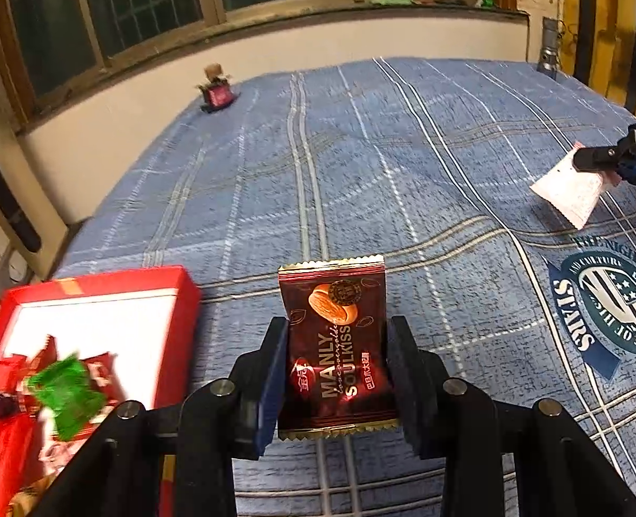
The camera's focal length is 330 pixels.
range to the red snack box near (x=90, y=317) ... 8.9 inches
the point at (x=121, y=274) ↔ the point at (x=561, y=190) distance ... 13.7 inches
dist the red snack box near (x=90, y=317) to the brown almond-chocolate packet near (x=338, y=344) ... 9.1 inches
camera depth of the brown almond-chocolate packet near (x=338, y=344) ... 4.5 inches
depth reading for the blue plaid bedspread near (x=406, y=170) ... 10.8 inches
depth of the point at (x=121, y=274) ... 8.6 inches
